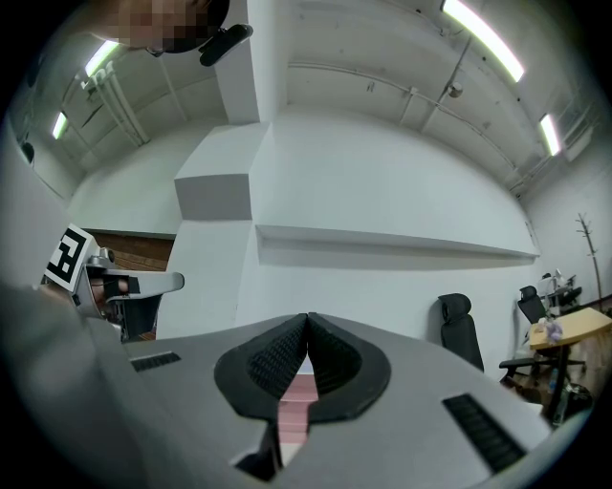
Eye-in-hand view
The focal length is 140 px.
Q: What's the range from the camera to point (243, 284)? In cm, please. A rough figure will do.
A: 54 centimeters
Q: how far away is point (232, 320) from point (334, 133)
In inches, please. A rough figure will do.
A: 58 inches
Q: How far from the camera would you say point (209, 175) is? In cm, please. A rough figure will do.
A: 54 centimeters
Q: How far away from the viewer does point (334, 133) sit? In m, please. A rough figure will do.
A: 1.06 meters
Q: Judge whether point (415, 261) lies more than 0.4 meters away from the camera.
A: Yes
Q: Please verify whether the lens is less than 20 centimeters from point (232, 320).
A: No
